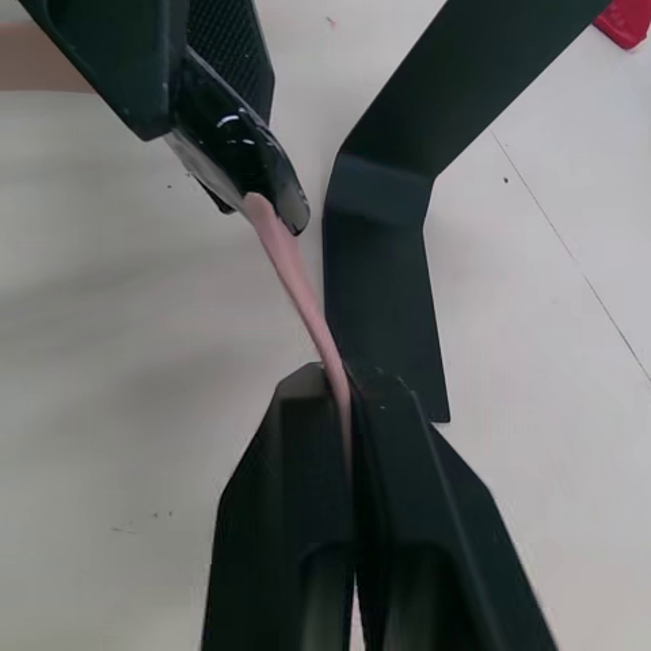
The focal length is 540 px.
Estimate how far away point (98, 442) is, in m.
0.157
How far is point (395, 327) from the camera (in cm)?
21.6
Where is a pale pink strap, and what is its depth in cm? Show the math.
Position in the image: (290, 257)
Endpoints: (257, 193), (350, 426)
Apparent size = sqrt((350 - 257)**2 + (426 - 193)**2) = 251 px
Actual size ~ 3.8 cm
Distance = focal length * actual size / apparent size = 540 * 3.8 / 251 = 8.2 cm
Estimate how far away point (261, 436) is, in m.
0.074
